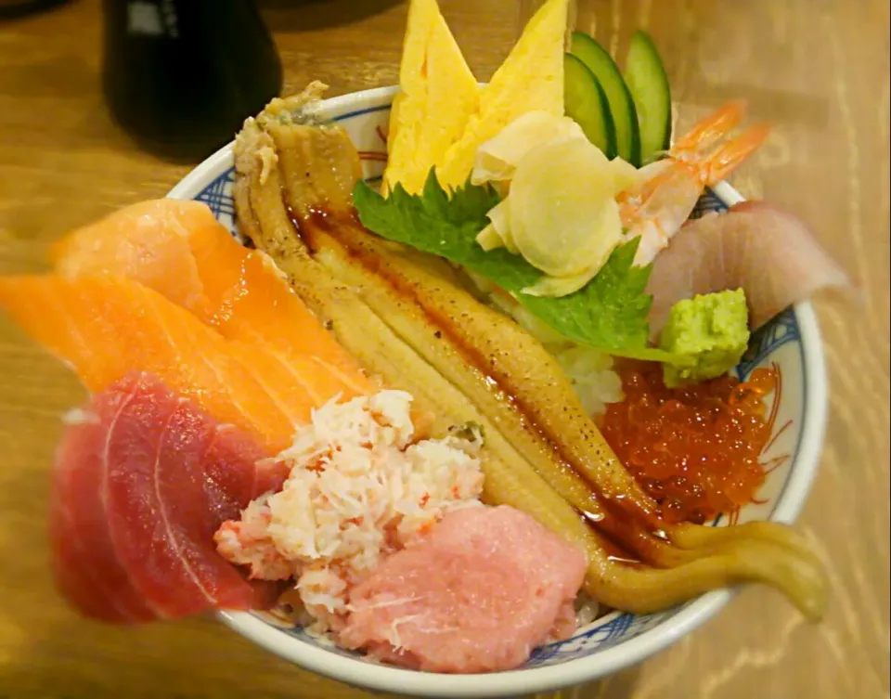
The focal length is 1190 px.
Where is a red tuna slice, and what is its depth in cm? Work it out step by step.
Pixel: (151, 506)
Edge pixels: (144, 374), (157, 615)
Apparent size = sqrt((157 - 144)^2 + (615 - 374)^2) = 241 px
Physical size: about 4.9 cm
Depth = focal length * physical size / apparent size = 1190 * 4.9 / 241 = 24.2 cm
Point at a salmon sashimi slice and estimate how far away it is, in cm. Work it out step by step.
Pixel: (213, 285)
Edge pixels: (99, 221), (369, 382)
Apparent size = sqrt((369 - 99)^2 + (382 - 221)^2) = 314 px
Physical size: about 7.4 cm
Depth = focal length * physical size / apparent size = 1190 * 7.4 / 314 = 28.0 cm
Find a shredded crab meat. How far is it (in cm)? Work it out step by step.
Pixel: (351, 499)
Edge pixels: (251, 576), (473, 427)
Apparent size = sqrt((473 - 251)^2 + (576 - 427)^2) = 267 px
Physical size: about 5.4 cm
Depth = focal length * physical size / apparent size = 1190 * 5.4 / 267 = 24.1 cm
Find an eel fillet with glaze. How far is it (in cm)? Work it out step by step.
Pixel: (485, 376)
Edge pixels: (239, 148), (815, 617)
Apparent size = sqrt((815 - 239)^2 + (617 - 148)^2) = 743 px
Physical size: about 17.2 cm
Depth = focal length * physical size / apparent size = 1190 * 17.2 / 743 = 27.5 cm
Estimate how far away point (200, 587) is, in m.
0.235
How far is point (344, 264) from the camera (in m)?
0.294
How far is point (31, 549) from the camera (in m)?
0.292
